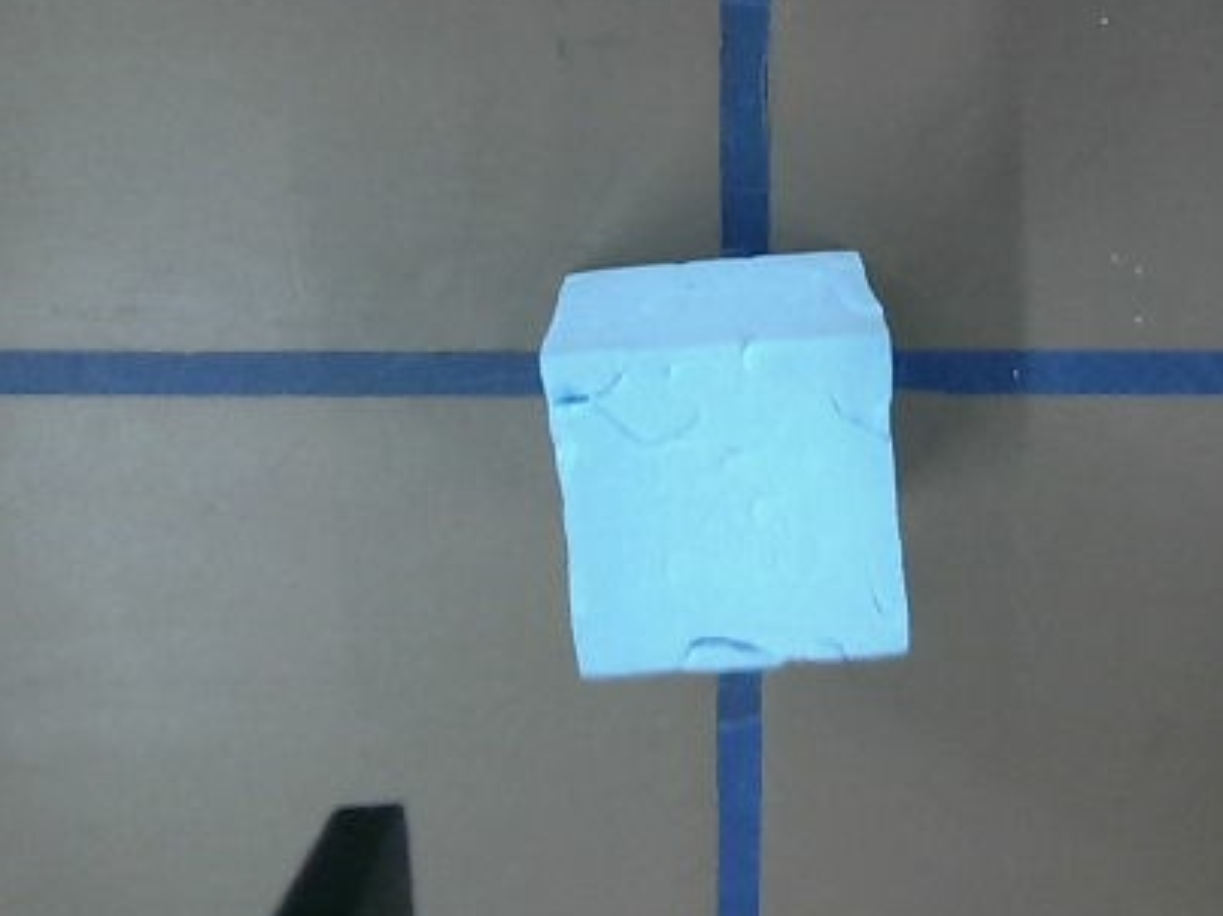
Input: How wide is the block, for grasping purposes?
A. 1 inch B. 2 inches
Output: B.
